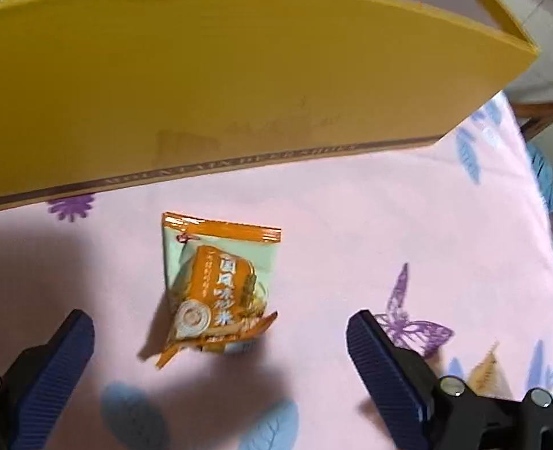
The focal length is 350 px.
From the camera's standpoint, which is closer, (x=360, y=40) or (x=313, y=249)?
(x=360, y=40)

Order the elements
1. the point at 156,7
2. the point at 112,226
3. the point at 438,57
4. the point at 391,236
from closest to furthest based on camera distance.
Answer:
the point at 156,7 → the point at 438,57 → the point at 112,226 → the point at 391,236

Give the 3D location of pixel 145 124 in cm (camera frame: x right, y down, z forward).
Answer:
(-4.8, -3.8, 12.1)

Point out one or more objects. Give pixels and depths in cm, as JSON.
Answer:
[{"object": "orange snack packet", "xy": [216, 288], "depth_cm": 14.4}, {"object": "pink cloth", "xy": [363, 219], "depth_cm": 20.7}, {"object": "yellow box", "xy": [162, 93], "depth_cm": 10.7}]

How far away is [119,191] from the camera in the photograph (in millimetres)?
166

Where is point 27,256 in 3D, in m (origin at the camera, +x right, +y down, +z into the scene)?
(-0.120, 0.016, 0.139)

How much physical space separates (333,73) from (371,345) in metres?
0.096

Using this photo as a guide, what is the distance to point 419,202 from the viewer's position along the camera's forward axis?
8.97 inches

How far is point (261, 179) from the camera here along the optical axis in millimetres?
194

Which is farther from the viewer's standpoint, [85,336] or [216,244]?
[216,244]

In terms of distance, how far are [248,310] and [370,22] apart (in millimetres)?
120

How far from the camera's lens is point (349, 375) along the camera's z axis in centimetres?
17.4

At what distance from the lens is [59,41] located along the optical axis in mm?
70

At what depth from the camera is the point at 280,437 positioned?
15.3 cm

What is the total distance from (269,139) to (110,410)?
148 mm

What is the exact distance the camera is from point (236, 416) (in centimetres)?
15.0

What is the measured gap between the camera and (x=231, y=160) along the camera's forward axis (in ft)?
0.574

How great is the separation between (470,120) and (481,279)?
0.485ft
